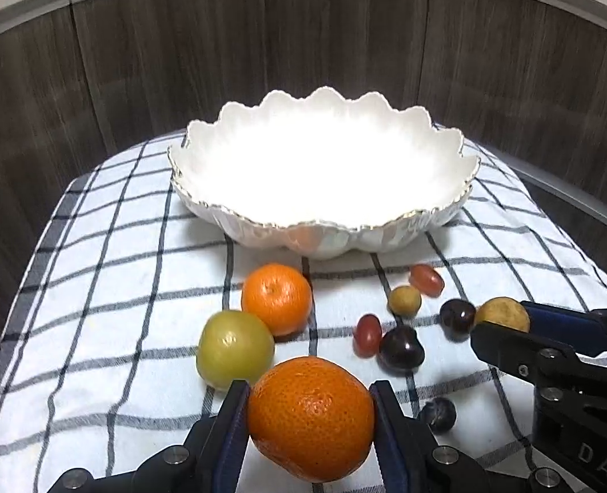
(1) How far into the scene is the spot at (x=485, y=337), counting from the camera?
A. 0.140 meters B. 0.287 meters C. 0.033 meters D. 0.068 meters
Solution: A. 0.140 meters
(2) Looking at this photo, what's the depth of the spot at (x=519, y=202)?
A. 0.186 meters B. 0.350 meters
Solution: B. 0.350 meters
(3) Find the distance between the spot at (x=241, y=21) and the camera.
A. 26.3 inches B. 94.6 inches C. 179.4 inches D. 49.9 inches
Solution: A. 26.3 inches
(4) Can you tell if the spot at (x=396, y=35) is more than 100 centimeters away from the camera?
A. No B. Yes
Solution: A. No
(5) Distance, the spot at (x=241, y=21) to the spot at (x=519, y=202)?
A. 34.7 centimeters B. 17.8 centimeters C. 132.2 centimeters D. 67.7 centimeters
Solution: D. 67.7 centimeters
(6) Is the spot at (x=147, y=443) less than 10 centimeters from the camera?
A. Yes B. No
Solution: B. No
